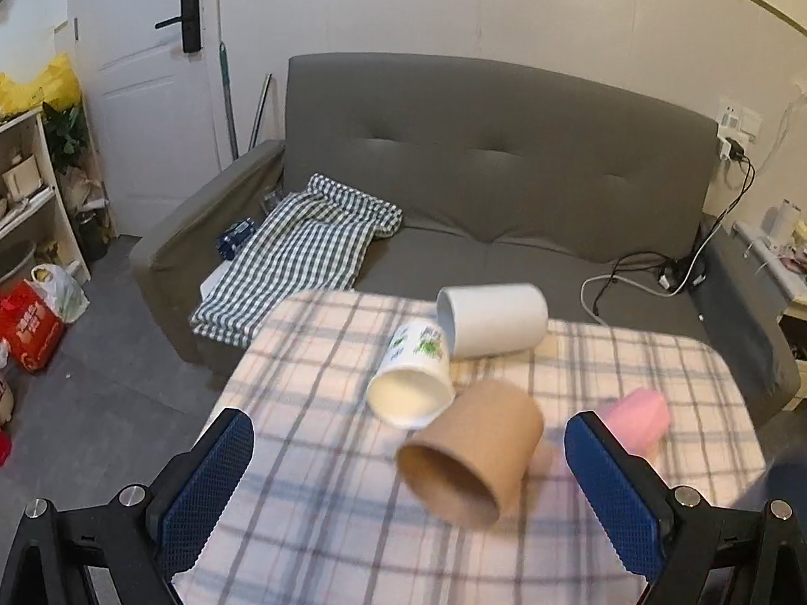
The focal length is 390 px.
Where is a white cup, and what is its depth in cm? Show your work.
Location: (484, 319)
Endpoints: (490, 284), (494, 354)
Size in pixels = sqrt((494 - 490)^2 + (354 - 284)^2) = 70 px
Real size: about 6.8 cm
Depth = focal length * real size / size in pixels = 390 * 6.8 / 70 = 37.9 cm
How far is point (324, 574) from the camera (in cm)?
22.3
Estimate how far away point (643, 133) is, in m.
0.746
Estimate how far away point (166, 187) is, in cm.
131.6
